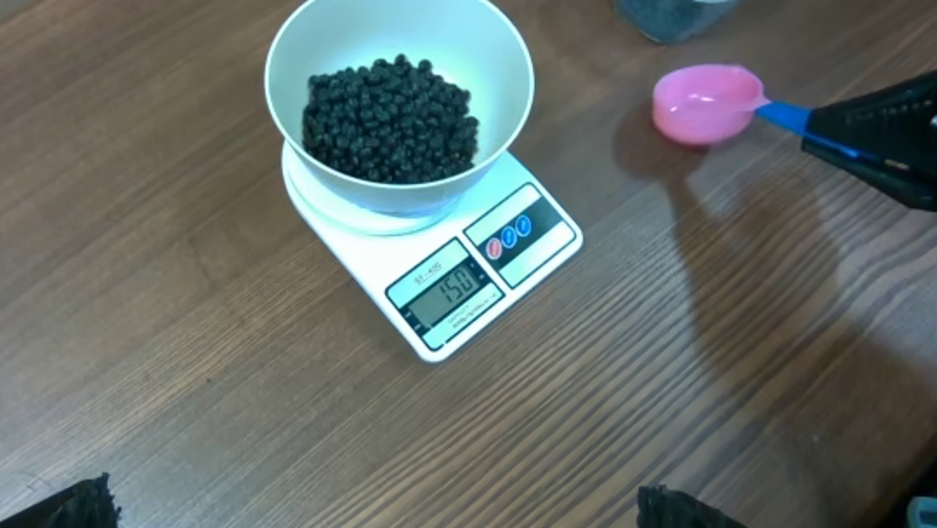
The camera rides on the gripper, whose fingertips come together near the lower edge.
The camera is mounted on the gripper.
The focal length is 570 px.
Question: How should I move, left or right, to get my gripper in line with the white bowl @ (340, 33)?
Answer: left

Question: Is the scale @ (445, 266) at a distance of less than 19in from the tips of the gripper fingers? Reply YES or NO.
Answer: YES

Question: How far up or down in the gripper frame must the TCP shift to be aligned with the white bowl @ (340, 33)?
Answer: 3in up

Question: After going 11in forward, am I still short of the white bowl @ (340, 33)? Reply YES or NO.
Answer: YES

